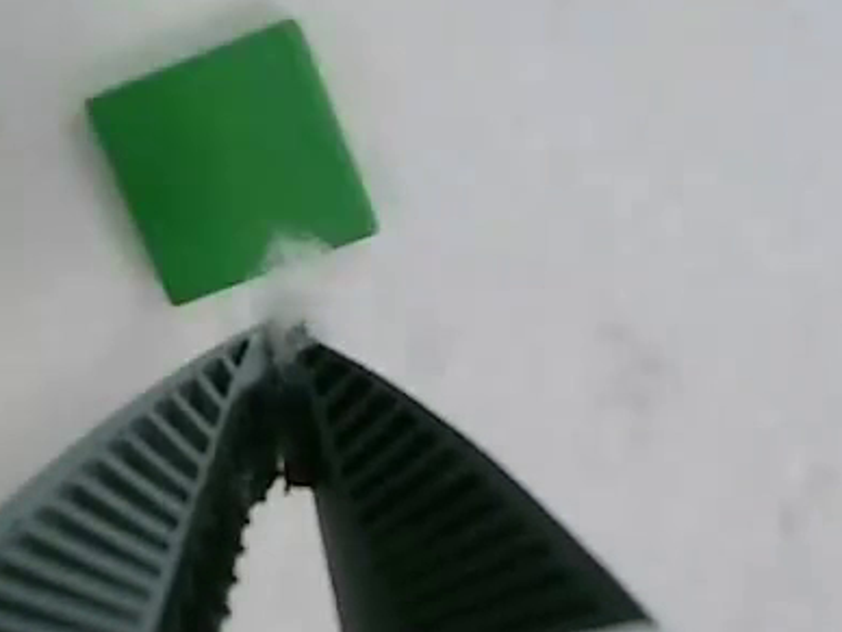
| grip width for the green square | 3.8 centimetres. |
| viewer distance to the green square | 15.8 centimetres. |
